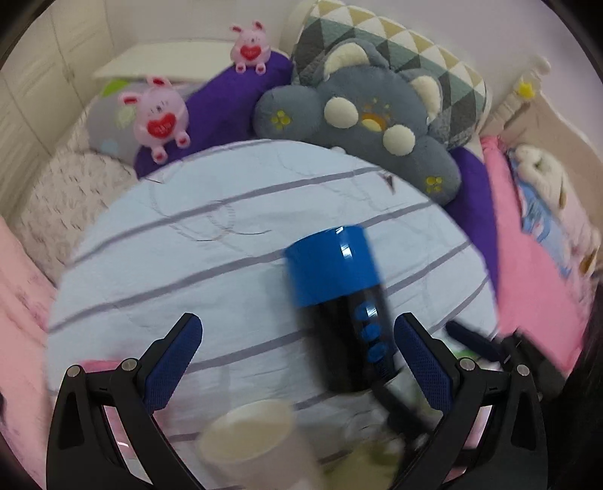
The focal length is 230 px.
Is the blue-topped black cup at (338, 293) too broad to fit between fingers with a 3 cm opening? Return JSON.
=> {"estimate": true}
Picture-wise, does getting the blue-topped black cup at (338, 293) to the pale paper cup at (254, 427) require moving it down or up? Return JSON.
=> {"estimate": "down"}
